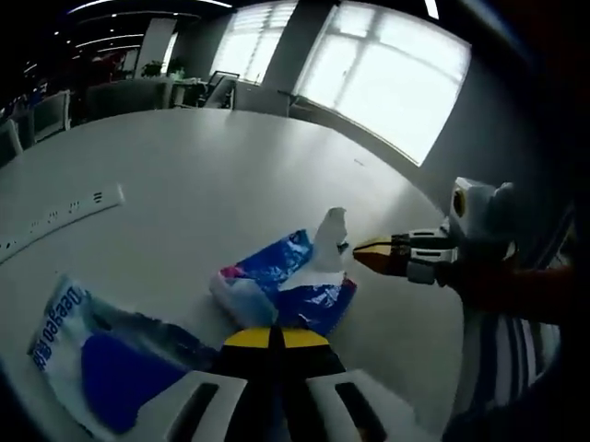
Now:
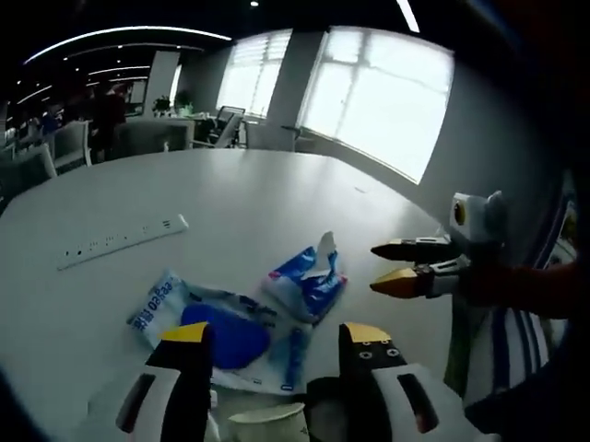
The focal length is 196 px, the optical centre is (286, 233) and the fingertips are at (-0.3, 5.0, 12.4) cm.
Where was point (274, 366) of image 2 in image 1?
out of view
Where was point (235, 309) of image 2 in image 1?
[160, 349]
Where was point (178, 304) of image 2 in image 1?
[79, 334]
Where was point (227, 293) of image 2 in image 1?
[147, 318]
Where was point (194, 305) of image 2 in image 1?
[99, 337]
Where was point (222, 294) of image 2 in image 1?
[140, 319]
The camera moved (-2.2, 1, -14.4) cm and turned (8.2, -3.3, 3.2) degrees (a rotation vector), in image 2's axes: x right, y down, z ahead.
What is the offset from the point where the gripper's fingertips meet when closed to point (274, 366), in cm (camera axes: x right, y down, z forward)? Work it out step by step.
Match in image 1: out of view, so can't triangulate
Depth by eye ≈ 18.9 cm
Right of the camera ≈ -1.4 cm
Down from the camera ≈ 15.4 cm
Offset = (right, down, depth) − fingertips = (-1.4, 15.4, 18.9) − (-0.3, 5.0, 12.4) = (-1.1, 10.4, 6.5) cm
If I closed now, would that point be between the fingertips? no
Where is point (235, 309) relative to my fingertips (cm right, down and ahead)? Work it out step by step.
Match in image 1: (160, 349)
Lens distortion: too large to triangulate
Depth by eye ≈ 23.5 cm
Right of the camera ≈ -6.6 cm
Down from the camera ≈ 10.0 cm
Offset = (right, down, depth) − fingertips = (-6.6, 10.0, 23.5) − (-0.3, 5.0, 12.4) = (-6.3, 5.0, 11.1) cm
If I closed now, would that point be between the fingertips? no
